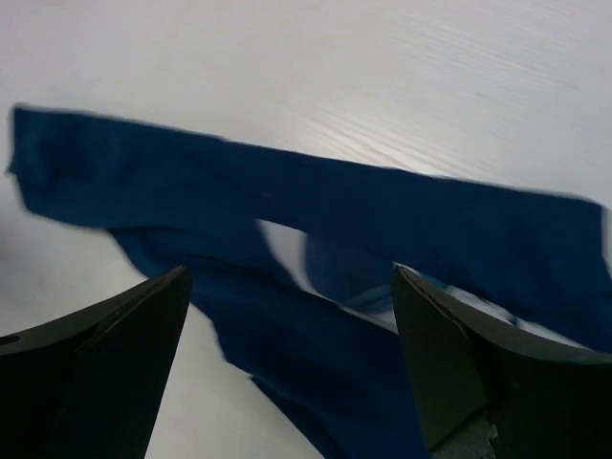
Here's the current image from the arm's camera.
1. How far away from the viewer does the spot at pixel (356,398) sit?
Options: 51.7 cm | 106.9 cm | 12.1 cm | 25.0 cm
25.0 cm
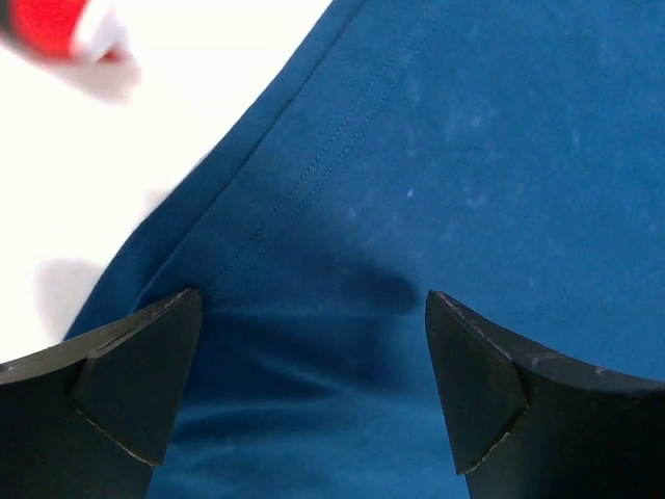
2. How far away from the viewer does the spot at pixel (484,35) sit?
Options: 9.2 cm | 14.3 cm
14.3 cm
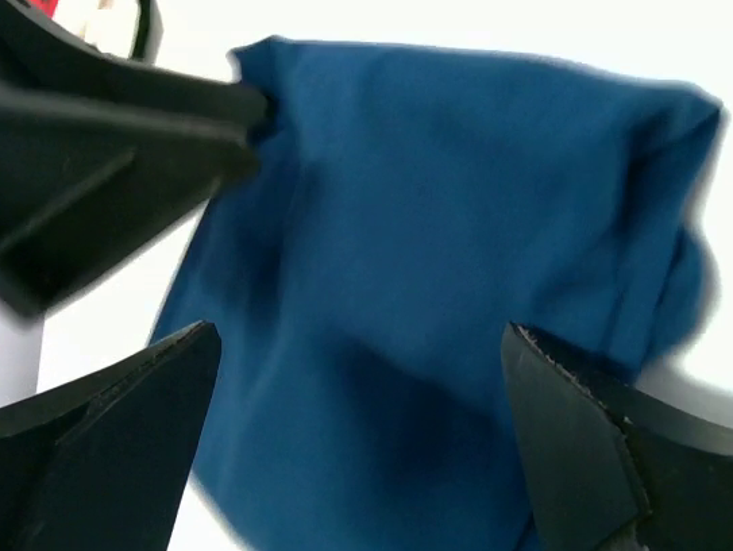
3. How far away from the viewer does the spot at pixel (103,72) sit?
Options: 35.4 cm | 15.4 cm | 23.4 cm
23.4 cm
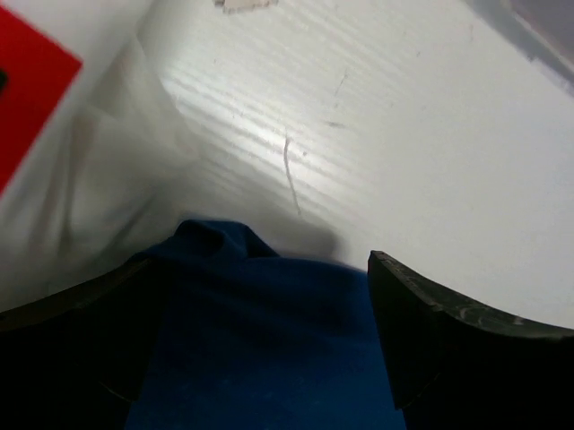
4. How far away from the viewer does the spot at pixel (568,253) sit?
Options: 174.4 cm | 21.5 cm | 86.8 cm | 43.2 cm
21.5 cm
